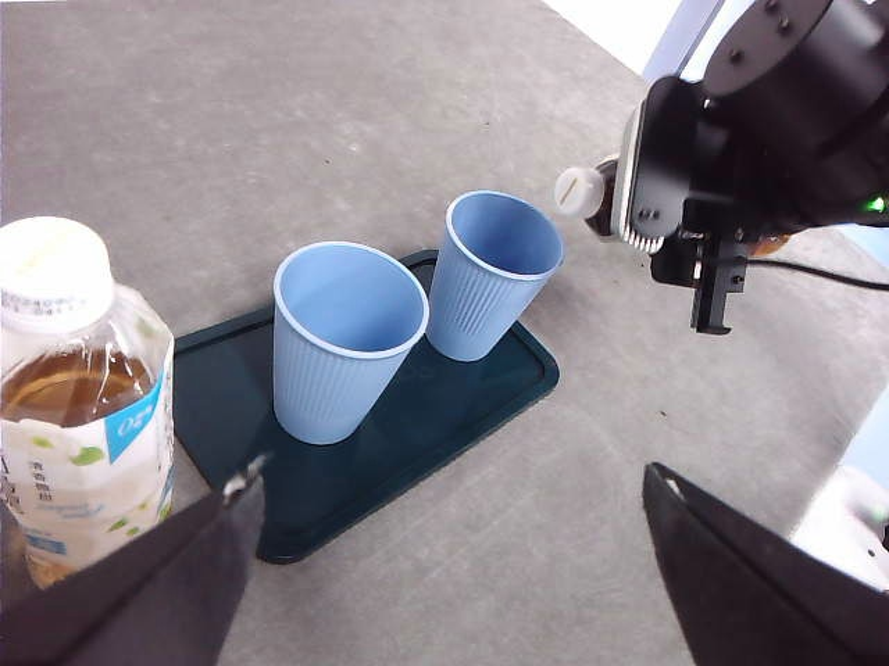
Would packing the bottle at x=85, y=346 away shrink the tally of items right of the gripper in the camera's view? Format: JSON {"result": "no"}
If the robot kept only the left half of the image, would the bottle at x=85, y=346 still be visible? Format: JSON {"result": "yes"}
